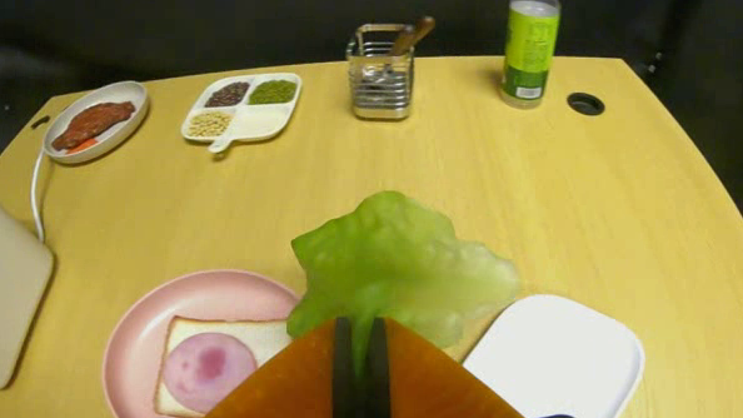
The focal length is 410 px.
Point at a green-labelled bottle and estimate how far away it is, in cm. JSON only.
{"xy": [529, 36], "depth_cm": 43.7}
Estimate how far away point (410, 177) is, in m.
0.44
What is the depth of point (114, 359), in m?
0.25
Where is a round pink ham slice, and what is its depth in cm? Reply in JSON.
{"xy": [207, 371], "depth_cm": 23.8}
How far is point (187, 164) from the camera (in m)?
0.49
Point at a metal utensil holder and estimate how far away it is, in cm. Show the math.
Pixel: (380, 70)
Opposite edges: (349, 71), (413, 71)
Size in the image = 413 - 349 = 64 px
Actual size ~ 7.7 cm
Depth = focal length * actual size / size in the image = 410 * 7.7 / 64 = 49.3 cm
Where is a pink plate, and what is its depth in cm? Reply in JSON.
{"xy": [133, 343], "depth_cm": 26.8}
